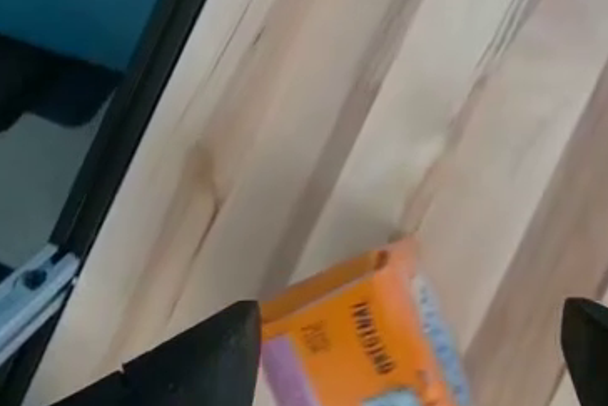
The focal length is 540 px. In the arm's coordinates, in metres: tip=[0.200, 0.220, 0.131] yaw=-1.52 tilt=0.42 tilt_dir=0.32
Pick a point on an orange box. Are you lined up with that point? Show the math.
Orange box: pixel (361, 360)
Where the gripper would land: (425, 281)
Offset right in the image ≈ -0.015 m
Offset up in the image ≈ -0.013 m
Image right, in the arm's axes = (cos(yaw), sin(yaw)) = (cos(-1.52), sin(-1.52)) = (0.051, -0.999)
Image up, in the arm's axes = (-sin(yaw), cos(yaw)) = (0.999, 0.051)
Move = offset right * image right + offset up * image up = -0.015 * (0.051, -0.999) + (-0.013) * (0.999, 0.051) = (-0.014, 0.014) m
New position = tip + move = (0.200, 0.220) + (-0.014, 0.014) = (0.186, 0.234) m
Length of the move = sqrt((-0.014)^2 + 0.014^2) = 0.01980 m
Lined up (within 0.02 m)? 0.01980 < 0.02, so yes
